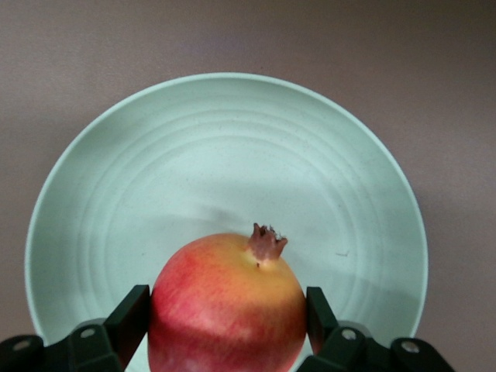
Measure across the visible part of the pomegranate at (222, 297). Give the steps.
Real size ~ 7.1 cm
Opposite edges: (151, 297), (304, 297)
Size in the image = 304 - 151 = 153 px
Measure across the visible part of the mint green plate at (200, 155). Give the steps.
Real size ~ 21.0 cm
Opposite edges: (35, 207), (419, 208)
Size in the image = sqrt((419 - 35)**2 + (208 - 207)**2) = 384 px
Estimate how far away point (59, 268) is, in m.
0.178
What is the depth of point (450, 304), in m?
0.204
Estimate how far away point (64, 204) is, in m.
0.173
